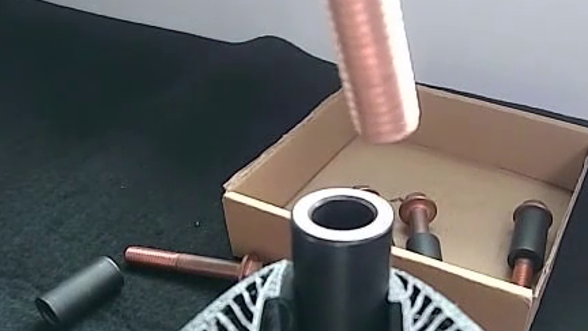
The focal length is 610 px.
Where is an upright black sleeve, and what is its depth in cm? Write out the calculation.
Pixel: (340, 307)
Opposite edges: (291, 286), (388, 291)
Size in pixels = √((388 − 291)² + (291 − 286)²) = 97 px
True size ≈ 1.7 cm
Distance from the camera = focal length × true size ÷ size in pixels = 610 × 1.7 ÷ 97 = 10.7 cm
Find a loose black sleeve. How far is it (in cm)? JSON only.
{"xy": [78, 290], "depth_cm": 28.0}
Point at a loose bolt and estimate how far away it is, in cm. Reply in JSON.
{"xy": [184, 262], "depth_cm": 30.6}
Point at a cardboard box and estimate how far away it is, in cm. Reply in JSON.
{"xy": [565, 155], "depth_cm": 36.7}
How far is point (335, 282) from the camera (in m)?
0.10
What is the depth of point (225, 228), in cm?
34.1
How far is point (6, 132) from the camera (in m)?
0.41
